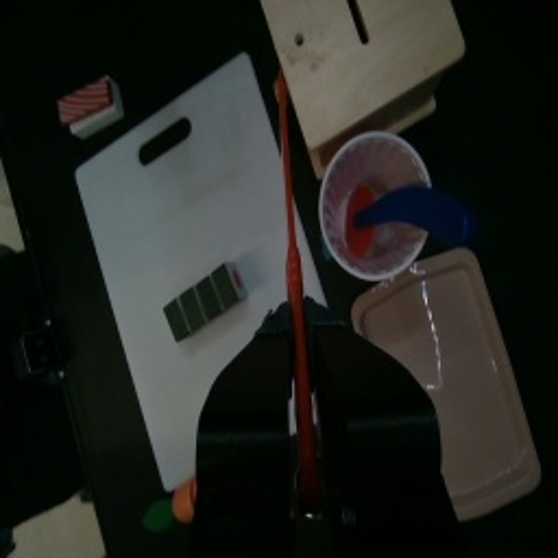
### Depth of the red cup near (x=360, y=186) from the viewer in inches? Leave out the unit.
15.1

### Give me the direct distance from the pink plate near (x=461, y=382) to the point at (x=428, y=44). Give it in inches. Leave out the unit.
10.9

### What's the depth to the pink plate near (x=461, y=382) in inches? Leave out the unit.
15.6

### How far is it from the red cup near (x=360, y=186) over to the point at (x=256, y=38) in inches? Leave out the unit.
8.1

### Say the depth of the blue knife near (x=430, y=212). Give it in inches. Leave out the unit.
11.0

